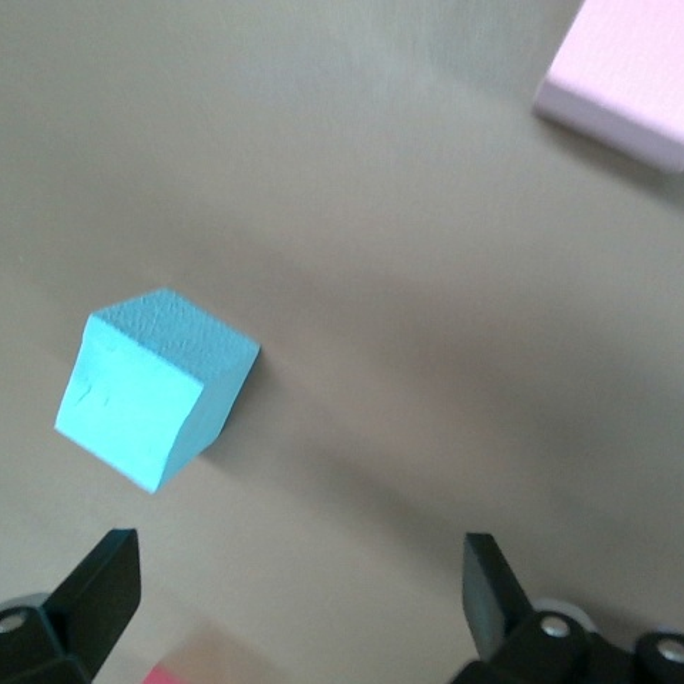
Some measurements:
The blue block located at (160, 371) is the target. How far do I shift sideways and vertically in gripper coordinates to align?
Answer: It's 6.6 cm to the left and 4.0 cm up.
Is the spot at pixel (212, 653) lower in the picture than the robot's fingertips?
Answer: Yes.
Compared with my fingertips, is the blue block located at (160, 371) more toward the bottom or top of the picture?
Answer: The blue block located at (160, 371) is nearer the top of the picture than the fingertips.
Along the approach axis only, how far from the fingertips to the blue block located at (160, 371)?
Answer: Estimated 7.5 cm.
